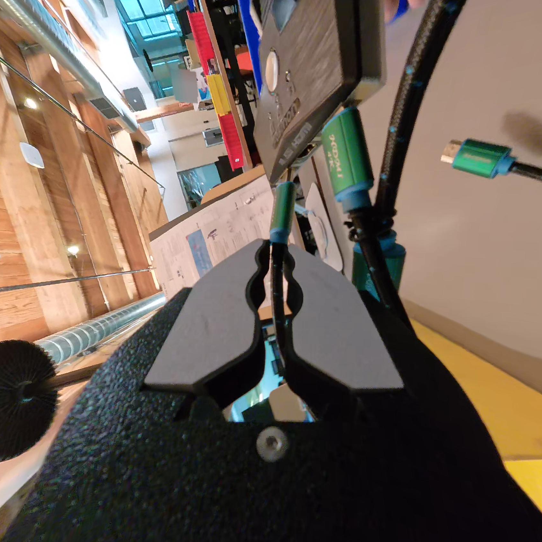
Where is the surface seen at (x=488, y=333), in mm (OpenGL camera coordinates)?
(206, -59, -242)

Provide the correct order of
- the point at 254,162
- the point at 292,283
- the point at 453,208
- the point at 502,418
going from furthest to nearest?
1. the point at 254,162
2. the point at 453,208
3. the point at 502,418
4. the point at 292,283

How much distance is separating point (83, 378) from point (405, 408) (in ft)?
3.985

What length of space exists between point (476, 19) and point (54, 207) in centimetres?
490.3

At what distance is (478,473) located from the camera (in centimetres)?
4.9

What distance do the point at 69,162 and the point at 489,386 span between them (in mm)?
5499

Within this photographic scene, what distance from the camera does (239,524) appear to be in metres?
0.041

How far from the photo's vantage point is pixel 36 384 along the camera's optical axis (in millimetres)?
970

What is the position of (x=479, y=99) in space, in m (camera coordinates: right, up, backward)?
(0.155, 0.127, -0.187)

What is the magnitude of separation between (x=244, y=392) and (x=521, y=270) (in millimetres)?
234

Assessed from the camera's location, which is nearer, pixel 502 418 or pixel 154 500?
pixel 154 500

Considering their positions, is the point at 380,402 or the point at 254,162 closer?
the point at 380,402

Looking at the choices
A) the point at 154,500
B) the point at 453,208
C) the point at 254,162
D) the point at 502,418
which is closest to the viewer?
the point at 154,500

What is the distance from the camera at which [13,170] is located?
296.3cm

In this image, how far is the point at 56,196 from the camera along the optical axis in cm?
384.3

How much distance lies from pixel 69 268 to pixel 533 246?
397.5 cm

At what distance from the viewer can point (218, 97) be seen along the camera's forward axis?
6.054 feet

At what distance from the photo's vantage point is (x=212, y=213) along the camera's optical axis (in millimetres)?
646

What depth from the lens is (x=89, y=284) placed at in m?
4.051

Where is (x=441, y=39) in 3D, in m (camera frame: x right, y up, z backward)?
(0.044, 0.059, -0.064)

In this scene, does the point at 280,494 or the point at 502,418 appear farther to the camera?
the point at 502,418

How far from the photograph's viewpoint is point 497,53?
167mm

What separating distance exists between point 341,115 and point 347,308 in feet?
0.209
